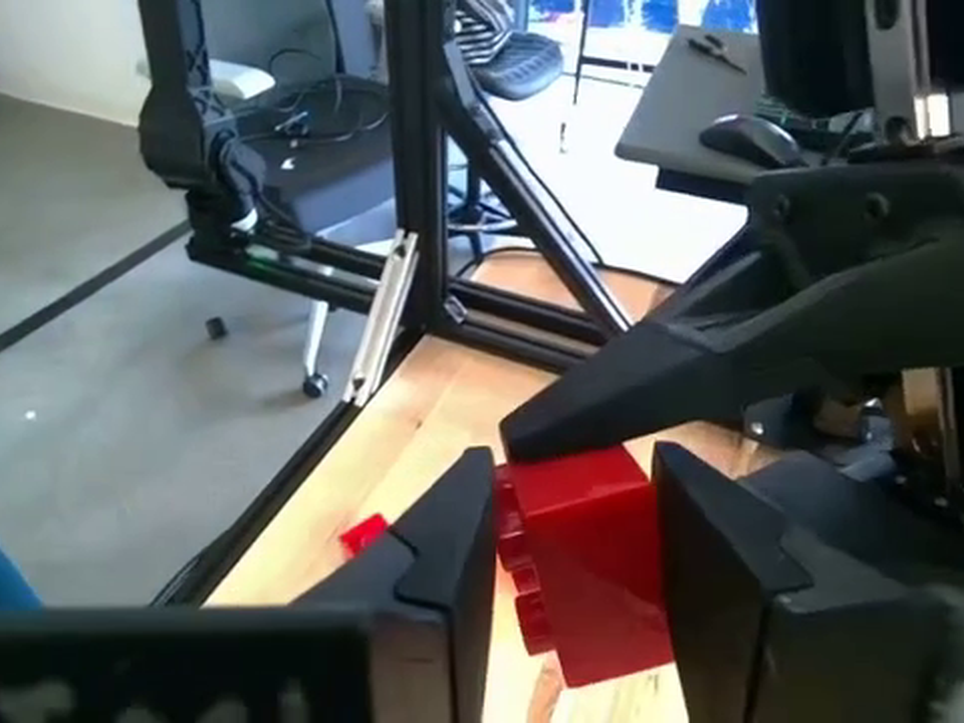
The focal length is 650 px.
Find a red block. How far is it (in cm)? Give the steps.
Pixel: (579, 545)
Opposite edges: (566, 459), (601, 679)
Span in the image = √((601 - 566)² + (679 - 459)²) = 223 px
True span ≈ 3.4 cm
Depth = focal length · true span / span in the image = 650 · 3.4 / 223 = 9.9 cm
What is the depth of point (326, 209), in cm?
143.1
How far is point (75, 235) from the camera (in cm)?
223.8
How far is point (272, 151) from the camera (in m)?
1.421
